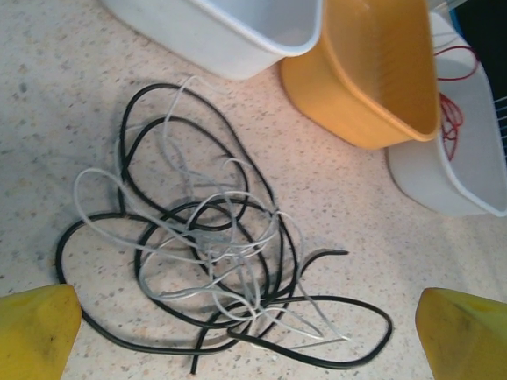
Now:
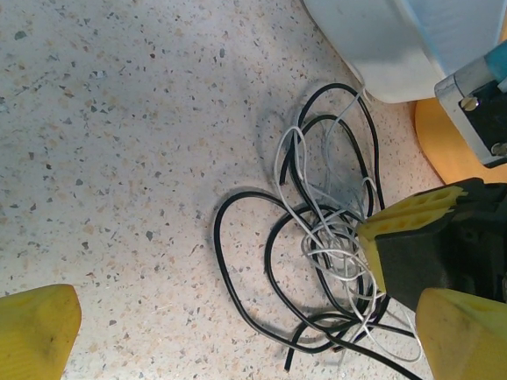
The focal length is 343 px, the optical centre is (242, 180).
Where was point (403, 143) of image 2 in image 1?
[278, 112]
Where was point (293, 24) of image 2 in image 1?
[106, 35]
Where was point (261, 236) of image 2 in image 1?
[128, 253]
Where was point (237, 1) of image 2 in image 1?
[27, 31]
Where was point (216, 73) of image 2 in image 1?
[21, 110]
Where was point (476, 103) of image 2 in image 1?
moved
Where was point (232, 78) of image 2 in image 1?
[43, 109]
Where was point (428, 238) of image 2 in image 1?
moved
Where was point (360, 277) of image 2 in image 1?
[262, 257]
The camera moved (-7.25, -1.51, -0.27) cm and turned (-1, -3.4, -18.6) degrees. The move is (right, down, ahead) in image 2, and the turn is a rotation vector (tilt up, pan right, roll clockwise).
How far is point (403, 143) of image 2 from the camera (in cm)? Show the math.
Same point in image 1: (278, 112)
Lens distortion: small
Corrected for the turn = (278, 112) rotated by (1, 3.4, 18.6) degrees = (320, 124)
Disparity in x = 320 - 403 = -83 px
Pixels from centre = 320 - 242 = 78 px
Depth = (focal length * move right - pixels from centre * move ahead) / disparity = (343 * (-7.25) - 78 * (-0.27)) / (-83) = (-2486.75 - (-21.06)) / (-83) = -2465.69 / (-83) = 29.7 cm
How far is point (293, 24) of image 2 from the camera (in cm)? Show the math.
Same point in image 1: (106, 35)
Lens distortion: small
Corrected for the turn = (106, 35) rotated by (1, 3.4, 18.6) degrees = (181, -2)
Disparity in x = 181 - 293 = -112 px
Pixels from centre = 181 - 242 = -61 px
Depth = (focal length * move right - pixels from centre * move ahead) / disparity = (343 * (-7.25) - (-61) * (-0.27)) / (-112) = (-2486.75 - 16.47) / (-112) = -2503.22 / (-112) = 22.4 cm
